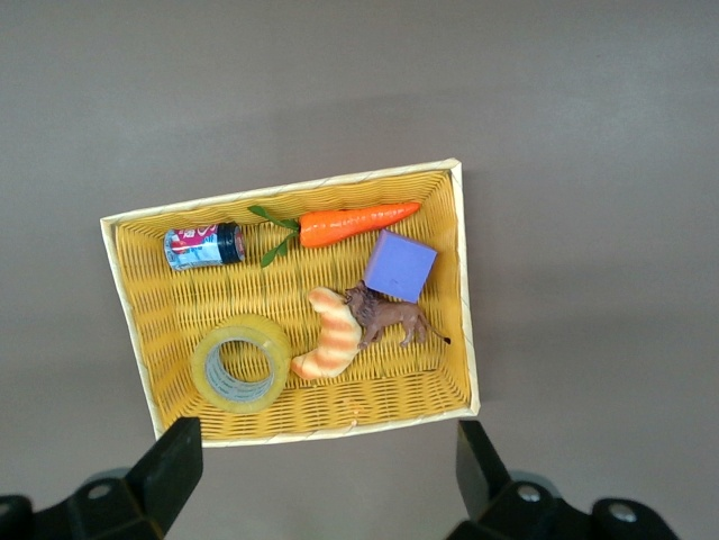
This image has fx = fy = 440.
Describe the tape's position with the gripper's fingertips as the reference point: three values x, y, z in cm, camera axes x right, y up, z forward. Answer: [-14.9, -8.9, 36.2]
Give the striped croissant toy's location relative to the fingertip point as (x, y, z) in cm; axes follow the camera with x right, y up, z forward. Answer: [-1.4, -1.5, 35.3]
